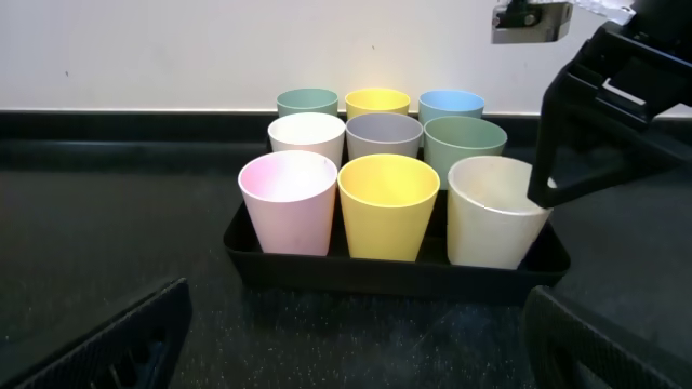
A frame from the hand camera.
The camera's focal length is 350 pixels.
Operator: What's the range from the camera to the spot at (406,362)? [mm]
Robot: 237 millimeters
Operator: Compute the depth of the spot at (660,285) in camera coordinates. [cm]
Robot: 29.1 centimeters
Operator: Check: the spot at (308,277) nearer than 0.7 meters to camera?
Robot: Yes
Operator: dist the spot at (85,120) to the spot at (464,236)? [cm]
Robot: 53.8 centimeters
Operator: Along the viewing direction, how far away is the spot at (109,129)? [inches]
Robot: 20.1 inches
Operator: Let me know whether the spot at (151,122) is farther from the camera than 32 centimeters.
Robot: Yes
